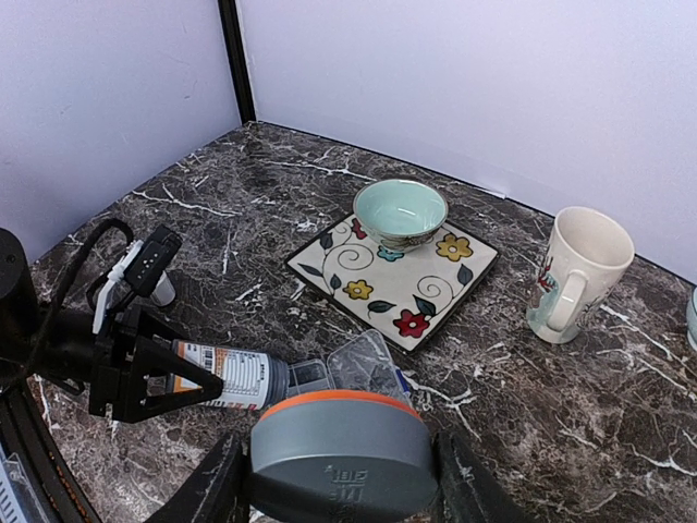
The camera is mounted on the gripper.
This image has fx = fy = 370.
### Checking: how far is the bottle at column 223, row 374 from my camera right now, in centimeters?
About 28.2 cm.

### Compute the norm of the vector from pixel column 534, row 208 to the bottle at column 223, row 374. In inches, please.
Just about 22.1 in.

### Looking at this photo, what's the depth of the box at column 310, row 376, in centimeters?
I'd say 37.8 cm.

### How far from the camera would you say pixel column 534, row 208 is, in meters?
I'd estimate 0.587 m.

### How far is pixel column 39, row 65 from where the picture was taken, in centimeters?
45.5 cm or so.

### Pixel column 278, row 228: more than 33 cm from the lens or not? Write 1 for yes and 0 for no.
1

